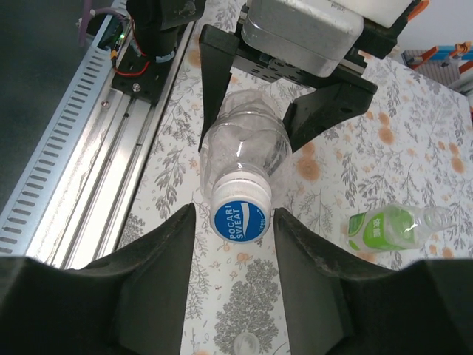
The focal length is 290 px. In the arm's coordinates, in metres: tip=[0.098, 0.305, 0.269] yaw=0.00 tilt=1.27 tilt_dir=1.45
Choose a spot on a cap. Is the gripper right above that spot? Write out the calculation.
Cap: pixel (242, 222)
Spot straight below the gripper: (234, 213)
Error right in the picture ~ 0.001 m
Error up in the picture ~ -0.007 m
Picture right, in the arm's axes = (cos(yaw), sin(yaw)) = (cos(0.00), sin(0.00)) = (1.000, 0.000)
Picture up, in the arm's axes = (-sin(yaw), cos(yaw)) = (0.000, 1.000)
Move = error right * picture right + error up * picture up = 0.001 * (1.000, 0.000) + (-0.007) * (0.000, 1.000) = (0.001, -0.007) m
Target = tip + move = (0.098, 0.305) + (0.001, -0.007) = (0.099, 0.298) m
Distance to move = sqrt(0.001**2 + (-0.007)**2) = 0.007 m
Lined up (within 0.02 m)? 0.007 < 0.02, so yes
